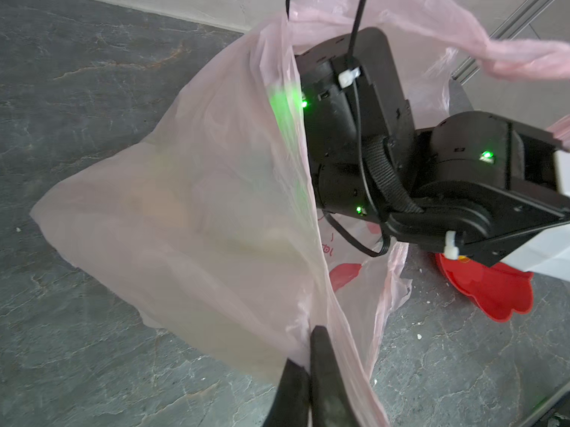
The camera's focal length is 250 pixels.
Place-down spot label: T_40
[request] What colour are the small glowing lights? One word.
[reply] Green
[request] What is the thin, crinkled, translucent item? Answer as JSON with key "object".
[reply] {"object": "plastic bag"}
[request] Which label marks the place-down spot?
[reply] It's labelled T_40.
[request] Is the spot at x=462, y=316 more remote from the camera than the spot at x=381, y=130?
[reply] yes
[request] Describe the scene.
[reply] A gripper at the bottom edge holds a pale pink plastic bag above a grey, stone-like floor. Another black robot arm with glowing lights and a cable reaches in from the right, by the bag. A red dish with a scalloped edge sits on the floor at the right.
